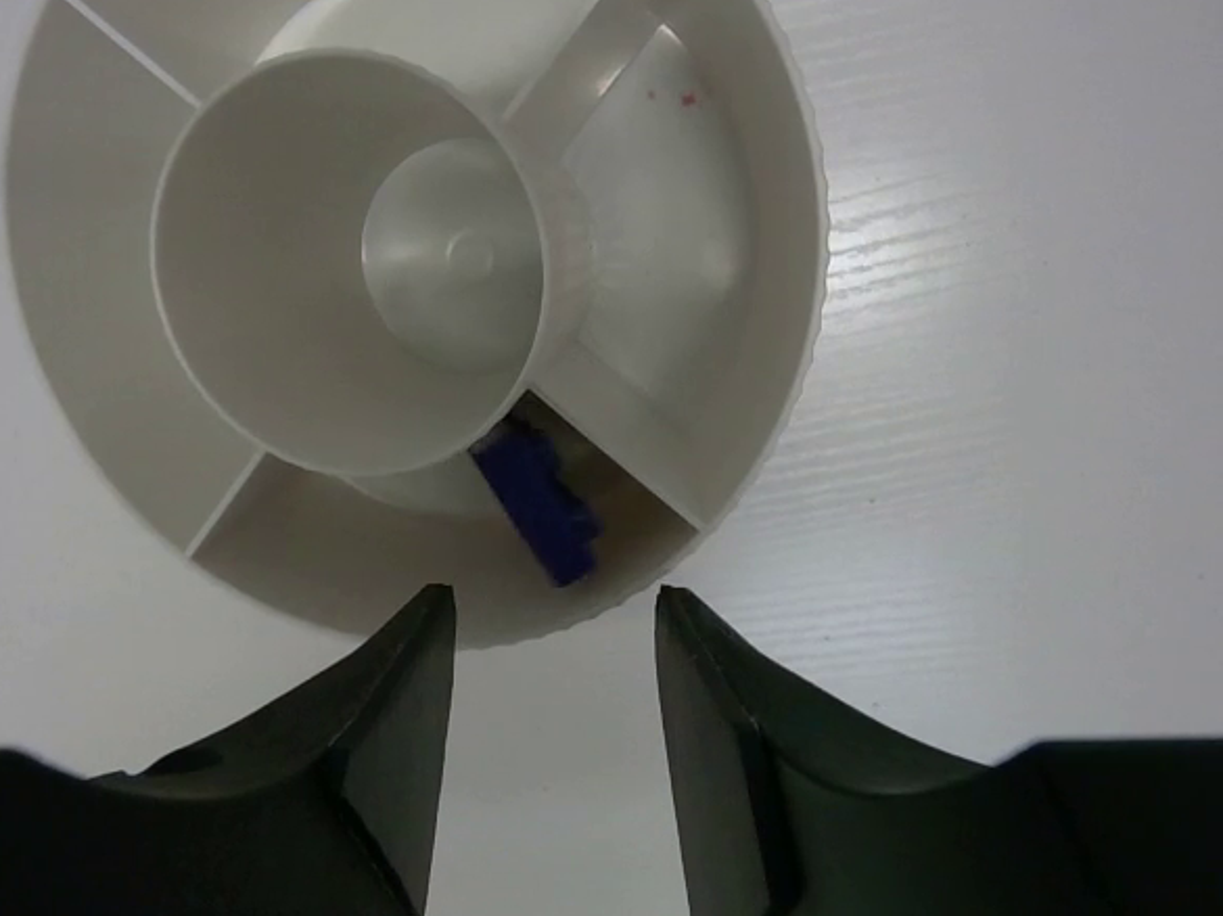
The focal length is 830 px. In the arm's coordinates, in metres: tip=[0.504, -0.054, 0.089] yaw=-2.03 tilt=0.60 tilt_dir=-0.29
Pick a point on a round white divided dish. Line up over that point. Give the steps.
Round white divided dish: at (458, 197)
Going straight down, the gripper lands at: (567, 555)
Offset right in the image: about -0.034 m
Offset up in the image: about 0.075 m
Image right, in the arm's axes = (cos(yaw), sin(yaw)) = (cos(-2.03), sin(-2.03)) = (-0.443, -0.896)
Image up, in the arm's axes = (-sin(yaw), cos(yaw)) = (0.896, -0.443)
Move = offset right * image right + offset up * image up = -0.034 * (-0.443, -0.896) + 0.075 * (0.896, -0.443) = (0.082, -0.003) m
Target = tip + move = (0.504, -0.054) + (0.082, -0.003) = (0.586, -0.057) m
Length of the move = sqrt(0.082^2 + (-0.003)^2) = 0.082 m
Lined up before the move (within 0.02 m)? 0.082 >= 0.02, so no
